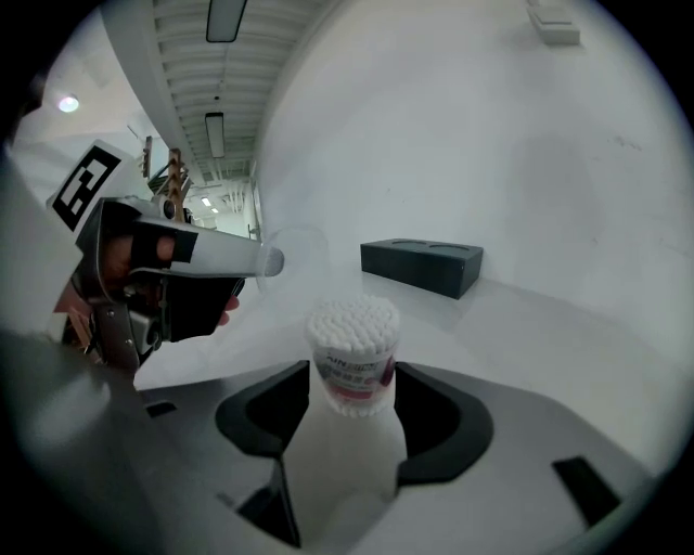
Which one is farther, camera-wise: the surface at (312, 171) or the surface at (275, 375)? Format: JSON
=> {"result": "surface at (312, 171)"}
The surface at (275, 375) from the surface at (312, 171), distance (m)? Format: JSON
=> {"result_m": 0.966}
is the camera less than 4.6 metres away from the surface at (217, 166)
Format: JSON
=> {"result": true}
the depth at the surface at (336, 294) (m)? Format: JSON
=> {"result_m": 0.305}
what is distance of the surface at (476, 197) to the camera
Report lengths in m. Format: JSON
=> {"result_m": 0.275}
